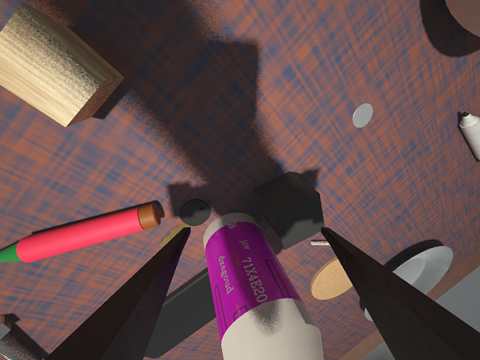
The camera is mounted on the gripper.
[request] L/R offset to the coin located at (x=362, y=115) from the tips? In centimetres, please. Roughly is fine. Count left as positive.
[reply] -11
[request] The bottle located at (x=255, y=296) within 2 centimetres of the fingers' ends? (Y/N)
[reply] N
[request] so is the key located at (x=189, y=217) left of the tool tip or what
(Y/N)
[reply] Y
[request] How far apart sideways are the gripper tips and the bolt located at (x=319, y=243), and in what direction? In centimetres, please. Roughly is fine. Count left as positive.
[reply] -9
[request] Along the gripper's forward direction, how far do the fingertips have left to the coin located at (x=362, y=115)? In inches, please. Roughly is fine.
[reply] 3
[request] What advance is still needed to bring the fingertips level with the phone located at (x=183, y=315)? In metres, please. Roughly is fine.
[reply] 0.05
